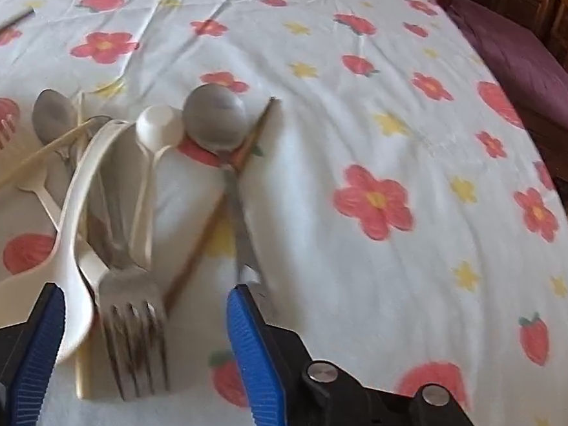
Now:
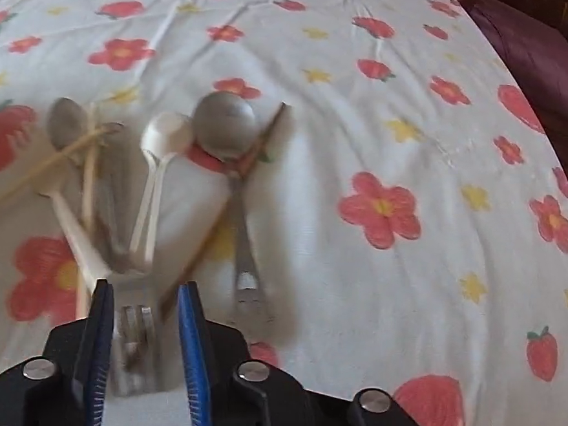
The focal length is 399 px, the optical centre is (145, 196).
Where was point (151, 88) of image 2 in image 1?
[137, 81]
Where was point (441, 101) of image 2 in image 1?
[424, 97]
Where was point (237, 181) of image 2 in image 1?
[232, 175]
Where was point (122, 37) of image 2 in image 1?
[104, 30]
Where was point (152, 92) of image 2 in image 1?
[139, 85]
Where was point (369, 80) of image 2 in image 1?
[354, 75]
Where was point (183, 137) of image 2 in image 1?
[175, 130]
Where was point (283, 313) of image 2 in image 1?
[286, 307]
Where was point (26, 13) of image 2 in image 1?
[3, 5]
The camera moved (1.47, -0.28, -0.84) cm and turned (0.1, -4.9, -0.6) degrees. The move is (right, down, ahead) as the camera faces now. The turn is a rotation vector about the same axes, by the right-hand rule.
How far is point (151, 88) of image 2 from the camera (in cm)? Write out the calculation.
In image 1: (137, 81)
Lens distortion: small
With the camera's turn undone = (137, 81) rotated by (-0.1, 4.9, 0.6) degrees = (172, 82)
Disparity in x = 172 - 151 = 21 px
Pixels from centre = 172 - 145 = 27 px
Depth = (focal length * move right - pixels from centre * move ahead) / disparity = (399 * 1.47 - 27 * (-0.84)) / 21 = (586.53 - (-22.68)) / 21 = 609.21 / 21 = 29.0 cm
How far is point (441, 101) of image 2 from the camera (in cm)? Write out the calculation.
In image 1: (424, 97)
Lens distortion: too large to triangulate
Depth: about 26.6 cm
